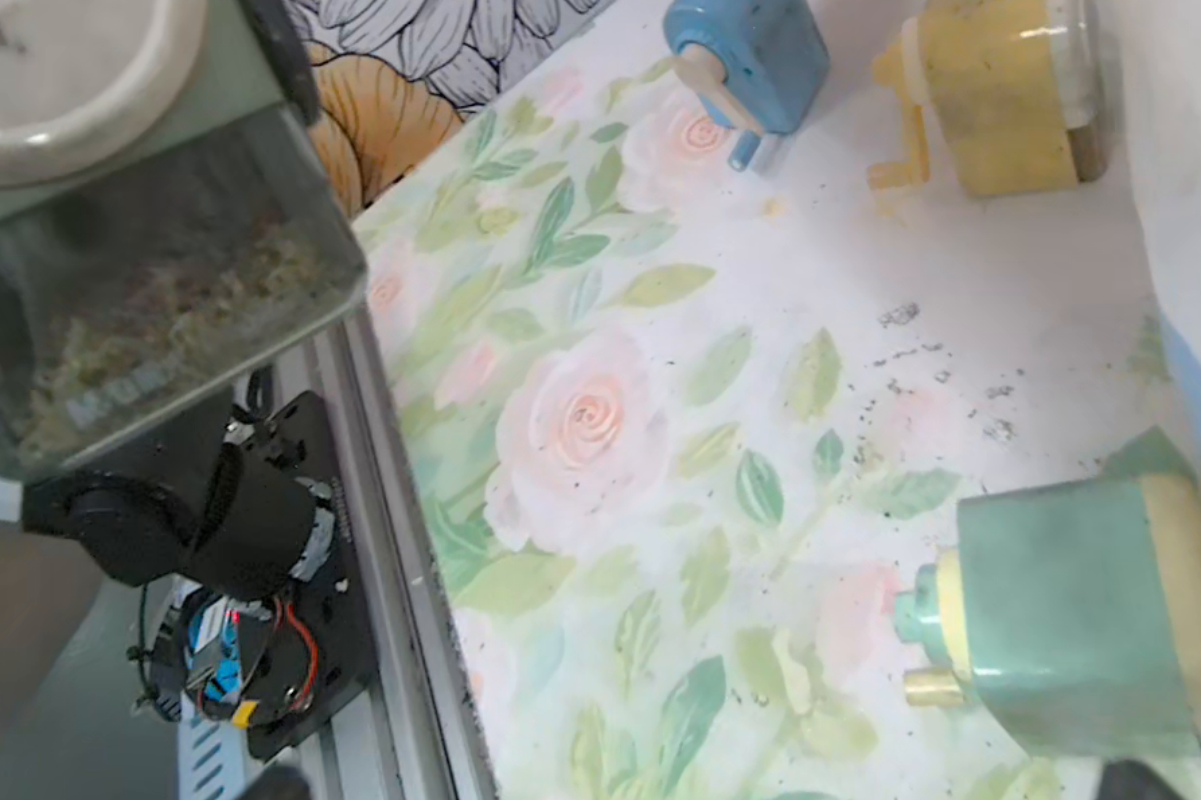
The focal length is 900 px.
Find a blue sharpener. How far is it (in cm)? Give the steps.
Pixel: (747, 38)
Edge pixels: (686, 84), (811, 8)
Apparent size = sqrt((811 - 686)^2 + (84 - 8)^2) = 146 px
Real size: about 7.5 cm
Depth = focal length * real size / apparent size = 900 * 7.5 / 146 = 46.2 cm
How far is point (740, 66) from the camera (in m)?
0.453
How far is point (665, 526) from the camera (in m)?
0.399
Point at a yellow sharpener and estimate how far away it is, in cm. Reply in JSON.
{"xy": [1001, 80], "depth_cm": 36.4}
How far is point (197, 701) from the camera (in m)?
0.448
